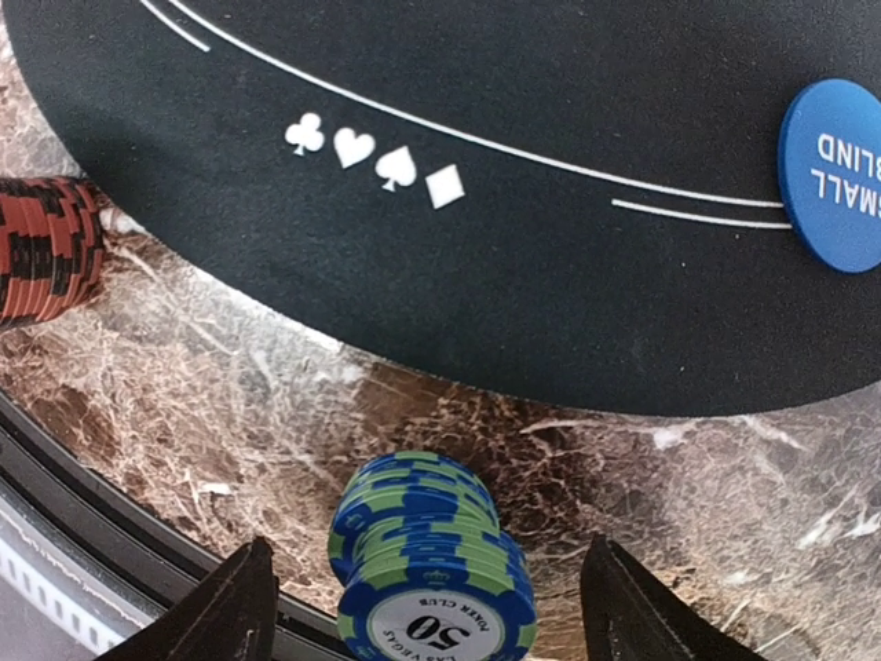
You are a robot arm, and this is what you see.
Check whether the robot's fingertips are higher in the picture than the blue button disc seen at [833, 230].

No.

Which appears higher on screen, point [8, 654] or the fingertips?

The fingertips are higher in the picture.

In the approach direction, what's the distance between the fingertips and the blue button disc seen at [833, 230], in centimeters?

It's 2.3 centimeters.

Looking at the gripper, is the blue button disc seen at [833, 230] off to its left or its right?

My answer: right.

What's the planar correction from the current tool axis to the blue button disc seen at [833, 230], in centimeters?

Shift 9.7 centimeters to the right and 7.4 centimeters up.

